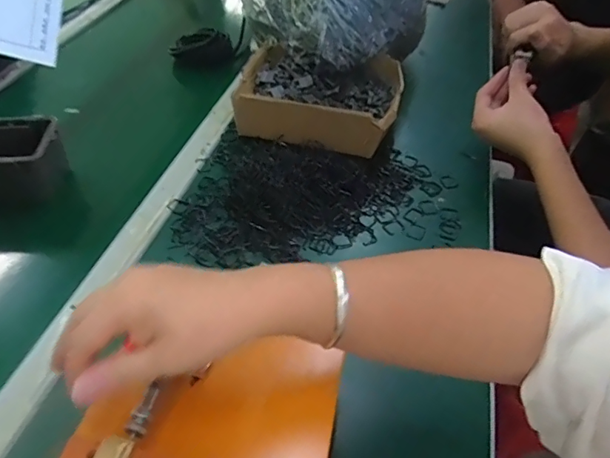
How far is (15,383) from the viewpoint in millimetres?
453

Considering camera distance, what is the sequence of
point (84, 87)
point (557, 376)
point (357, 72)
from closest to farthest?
point (557, 376)
point (357, 72)
point (84, 87)

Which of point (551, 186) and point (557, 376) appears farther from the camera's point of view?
point (551, 186)

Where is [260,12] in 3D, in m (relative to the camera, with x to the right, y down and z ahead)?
(-0.070, -0.336, 0.761)

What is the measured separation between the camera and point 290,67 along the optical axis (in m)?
0.76

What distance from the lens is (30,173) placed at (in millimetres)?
576

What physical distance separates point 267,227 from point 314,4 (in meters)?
0.36

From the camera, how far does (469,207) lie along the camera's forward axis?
0.64m

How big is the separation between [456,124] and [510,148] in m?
0.14

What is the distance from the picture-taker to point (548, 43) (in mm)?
695

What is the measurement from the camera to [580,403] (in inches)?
12.07

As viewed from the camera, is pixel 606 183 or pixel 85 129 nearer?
pixel 606 183

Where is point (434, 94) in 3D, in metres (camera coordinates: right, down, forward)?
(0.210, -0.219, 0.811)

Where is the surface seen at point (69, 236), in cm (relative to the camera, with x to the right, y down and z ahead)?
(-32.9, 1.1, 67.2)

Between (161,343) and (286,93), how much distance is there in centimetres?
52.4

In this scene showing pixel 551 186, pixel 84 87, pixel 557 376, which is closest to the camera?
pixel 557 376

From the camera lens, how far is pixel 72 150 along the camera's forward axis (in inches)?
41.22

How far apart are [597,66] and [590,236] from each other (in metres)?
0.41

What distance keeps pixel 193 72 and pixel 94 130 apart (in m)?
0.33

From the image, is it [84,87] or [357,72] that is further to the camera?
[84,87]

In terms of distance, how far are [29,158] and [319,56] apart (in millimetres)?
422

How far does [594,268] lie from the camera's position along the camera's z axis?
1.080 feet

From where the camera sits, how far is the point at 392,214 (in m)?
0.63
